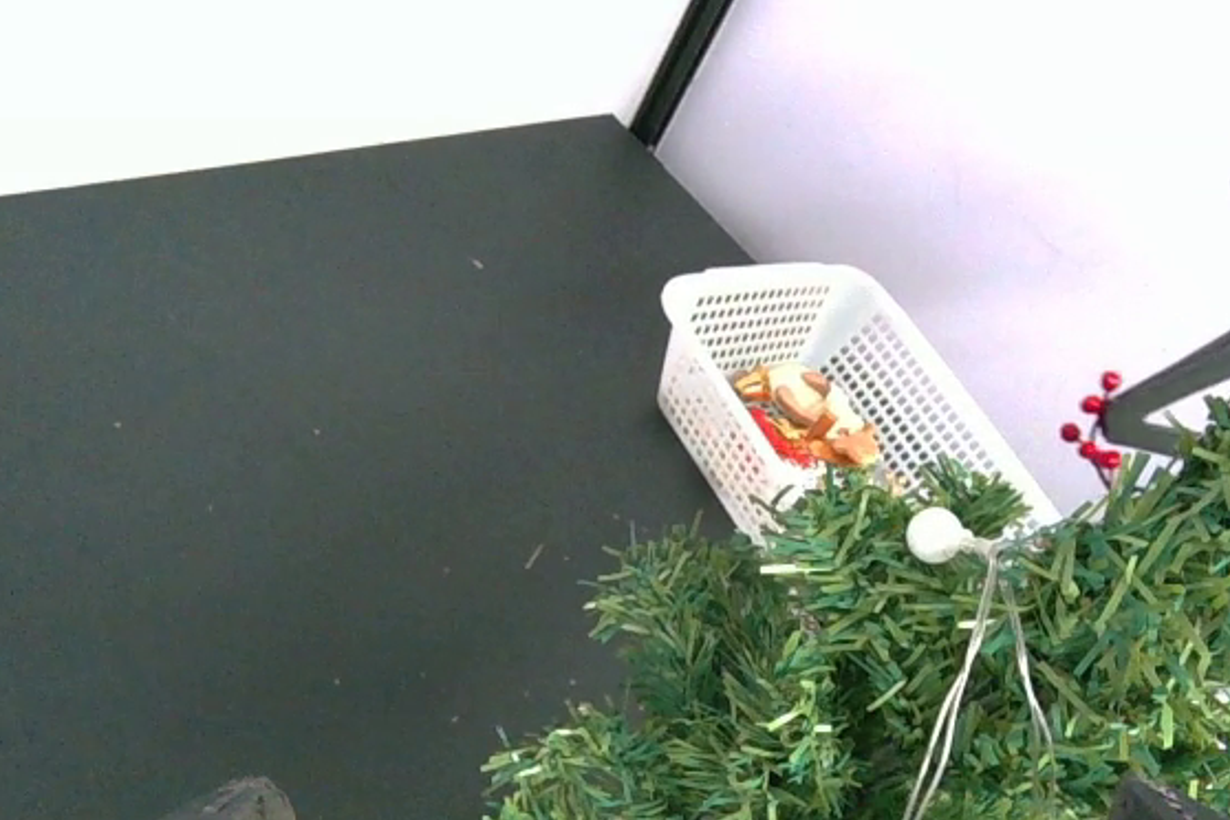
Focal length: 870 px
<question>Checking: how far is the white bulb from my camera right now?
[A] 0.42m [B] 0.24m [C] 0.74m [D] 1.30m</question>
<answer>[B] 0.24m</answer>
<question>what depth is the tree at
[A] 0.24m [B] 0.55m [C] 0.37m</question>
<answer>[A] 0.24m</answer>
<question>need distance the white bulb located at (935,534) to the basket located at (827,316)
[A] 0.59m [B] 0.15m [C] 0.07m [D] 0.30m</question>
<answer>[A] 0.59m</answer>
